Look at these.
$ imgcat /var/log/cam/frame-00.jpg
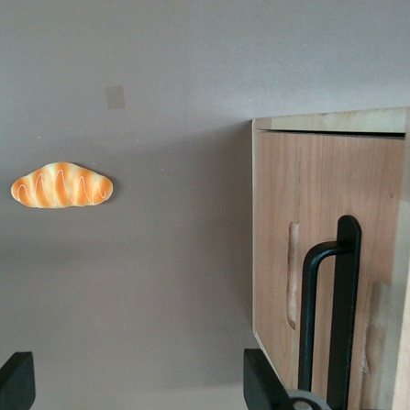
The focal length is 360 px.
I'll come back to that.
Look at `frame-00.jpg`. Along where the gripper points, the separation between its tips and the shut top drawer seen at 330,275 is 14.7 centimeters.
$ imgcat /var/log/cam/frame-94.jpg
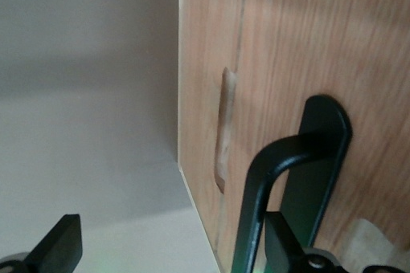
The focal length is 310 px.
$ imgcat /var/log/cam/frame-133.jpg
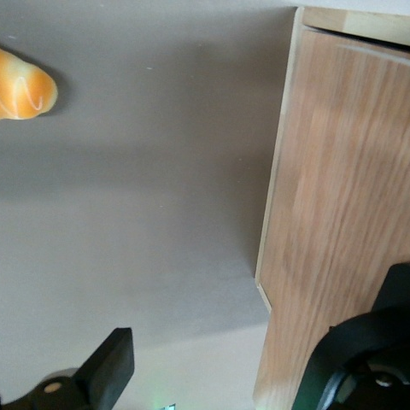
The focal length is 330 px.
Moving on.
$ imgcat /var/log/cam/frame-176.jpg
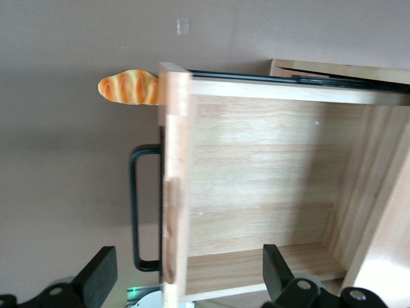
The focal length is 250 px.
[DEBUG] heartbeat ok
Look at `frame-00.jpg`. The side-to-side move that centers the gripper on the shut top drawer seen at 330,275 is 16.0 centimeters to the right.
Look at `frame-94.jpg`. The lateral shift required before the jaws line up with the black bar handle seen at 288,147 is 5.4 centimeters to the right.
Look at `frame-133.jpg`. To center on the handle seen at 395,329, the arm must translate right.
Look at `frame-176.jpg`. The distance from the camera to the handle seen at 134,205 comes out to 27.6 centimeters.
